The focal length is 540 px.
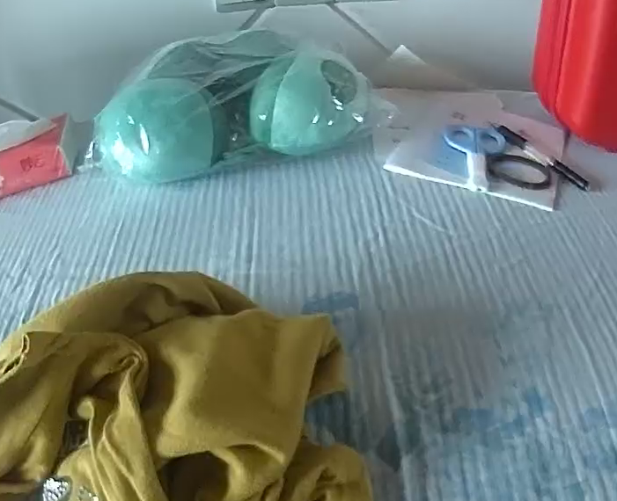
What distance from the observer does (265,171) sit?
55.1 centimetres

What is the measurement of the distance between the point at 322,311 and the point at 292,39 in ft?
1.17

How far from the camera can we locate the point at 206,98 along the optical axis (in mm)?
506

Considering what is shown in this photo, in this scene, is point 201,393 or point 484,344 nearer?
point 201,393

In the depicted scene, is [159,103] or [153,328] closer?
[153,328]

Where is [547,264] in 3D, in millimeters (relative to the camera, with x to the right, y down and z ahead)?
(198, 5, 424)

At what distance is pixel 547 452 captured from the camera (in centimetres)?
29.4

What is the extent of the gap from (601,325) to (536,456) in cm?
13.5

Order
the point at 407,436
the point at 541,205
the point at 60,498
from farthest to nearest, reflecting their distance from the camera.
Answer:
the point at 541,205 > the point at 407,436 > the point at 60,498

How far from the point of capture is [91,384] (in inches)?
11.60

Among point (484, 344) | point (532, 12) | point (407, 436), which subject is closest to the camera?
point (407, 436)

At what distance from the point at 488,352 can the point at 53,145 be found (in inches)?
19.66

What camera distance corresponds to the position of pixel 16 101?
2.595 ft

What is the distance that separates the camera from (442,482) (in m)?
0.29

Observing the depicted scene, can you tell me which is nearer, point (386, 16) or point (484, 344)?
point (484, 344)

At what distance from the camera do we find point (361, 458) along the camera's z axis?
280 millimetres

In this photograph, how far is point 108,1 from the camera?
0.71 metres

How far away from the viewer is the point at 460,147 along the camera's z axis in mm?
556

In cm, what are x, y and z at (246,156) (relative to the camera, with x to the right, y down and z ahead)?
(-6.1, -9.5, 53.0)

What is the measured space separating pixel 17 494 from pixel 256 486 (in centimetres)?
17.1

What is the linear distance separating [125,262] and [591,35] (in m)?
0.50

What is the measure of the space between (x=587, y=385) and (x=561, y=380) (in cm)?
2.0

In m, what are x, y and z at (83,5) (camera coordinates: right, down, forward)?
(-0.332, -0.387, 0.713)
